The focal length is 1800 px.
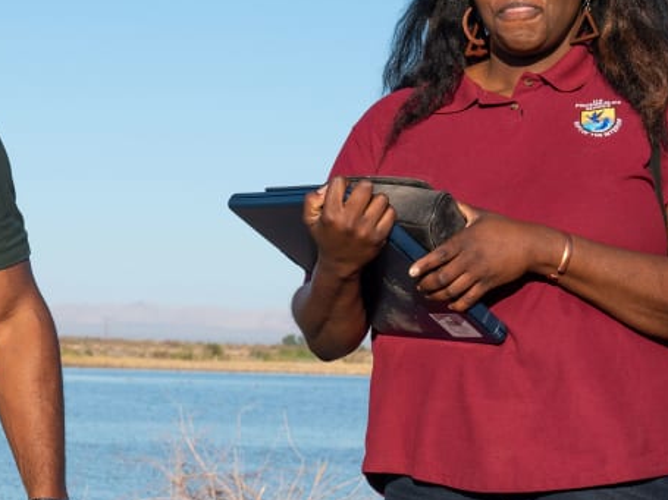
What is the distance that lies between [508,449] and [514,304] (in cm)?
27

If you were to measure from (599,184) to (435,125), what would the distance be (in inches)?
15.6

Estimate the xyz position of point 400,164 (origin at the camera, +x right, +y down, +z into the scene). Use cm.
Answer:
(13, -17, 358)

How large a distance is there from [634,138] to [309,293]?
70cm

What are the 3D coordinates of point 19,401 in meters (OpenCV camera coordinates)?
(-0.66, 0.32, 3.74)

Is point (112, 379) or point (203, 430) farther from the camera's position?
point (112, 379)

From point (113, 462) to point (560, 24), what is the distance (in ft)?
46.3

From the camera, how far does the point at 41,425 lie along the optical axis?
3.73m

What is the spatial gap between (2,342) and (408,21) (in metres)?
1.12

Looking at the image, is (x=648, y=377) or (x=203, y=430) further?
(x=203, y=430)

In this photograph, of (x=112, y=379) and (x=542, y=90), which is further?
(x=112, y=379)

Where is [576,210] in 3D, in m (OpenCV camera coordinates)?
(0.44, -0.07, 3.35)

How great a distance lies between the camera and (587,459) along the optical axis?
3.20 metres

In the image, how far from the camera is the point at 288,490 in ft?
27.0

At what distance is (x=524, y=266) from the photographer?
3191 mm

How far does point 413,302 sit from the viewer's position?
11.1ft

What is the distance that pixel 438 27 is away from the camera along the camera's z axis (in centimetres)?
383

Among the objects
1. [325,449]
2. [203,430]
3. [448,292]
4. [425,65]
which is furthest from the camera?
[325,449]

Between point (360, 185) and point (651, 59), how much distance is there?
0.64 metres

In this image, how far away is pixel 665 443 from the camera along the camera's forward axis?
10.6 ft

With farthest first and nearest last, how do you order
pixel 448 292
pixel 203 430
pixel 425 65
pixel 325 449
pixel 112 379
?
1. pixel 112 379
2. pixel 325 449
3. pixel 203 430
4. pixel 425 65
5. pixel 448 292

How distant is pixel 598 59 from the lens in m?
3.54

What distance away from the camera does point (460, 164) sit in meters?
3.50
